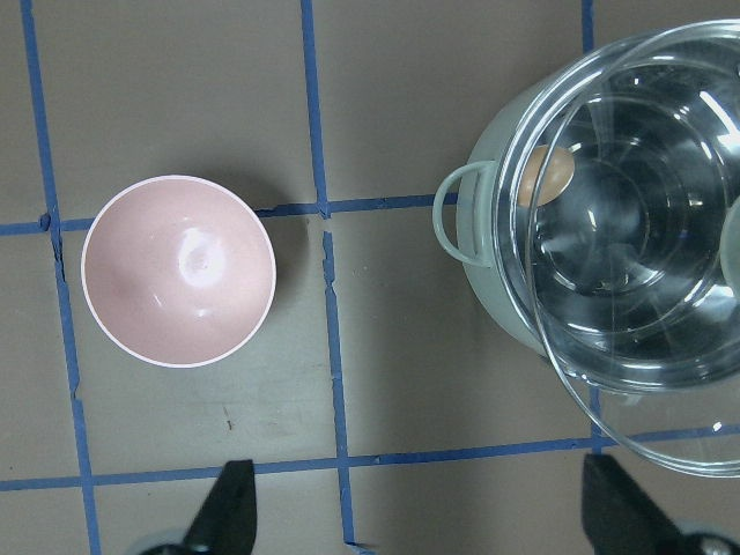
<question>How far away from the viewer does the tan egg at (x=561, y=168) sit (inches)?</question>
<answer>Approximately 16 in.</answer>
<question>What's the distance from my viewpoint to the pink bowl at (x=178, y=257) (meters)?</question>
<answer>Approximately 0.47 m.</answer>
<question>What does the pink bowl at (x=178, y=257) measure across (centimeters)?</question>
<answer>Approximately 14 cm.</answer>
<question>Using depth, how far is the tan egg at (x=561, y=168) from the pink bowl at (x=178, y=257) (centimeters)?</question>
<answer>Approximately 33 cm.</answer>
